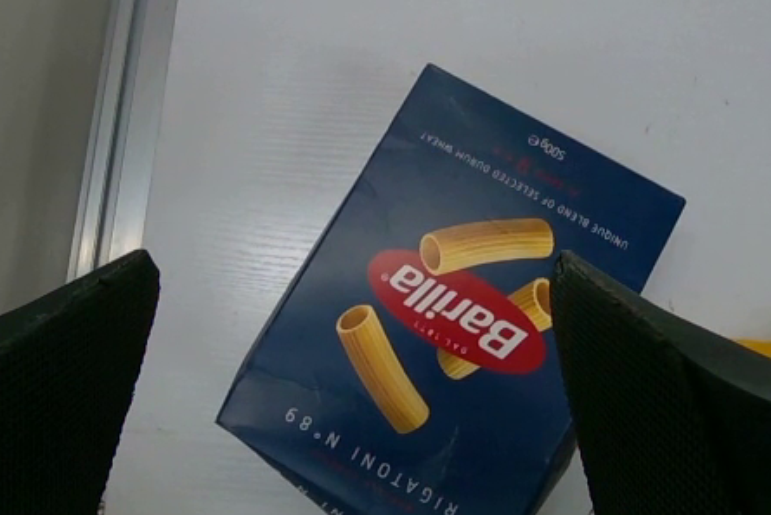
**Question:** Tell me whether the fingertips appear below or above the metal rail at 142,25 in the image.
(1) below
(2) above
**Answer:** 1

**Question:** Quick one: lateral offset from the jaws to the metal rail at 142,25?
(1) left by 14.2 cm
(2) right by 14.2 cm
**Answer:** 1

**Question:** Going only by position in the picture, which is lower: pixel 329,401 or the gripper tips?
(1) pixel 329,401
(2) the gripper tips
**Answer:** 1

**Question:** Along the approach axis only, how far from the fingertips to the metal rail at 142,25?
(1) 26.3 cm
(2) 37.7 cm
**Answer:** 1

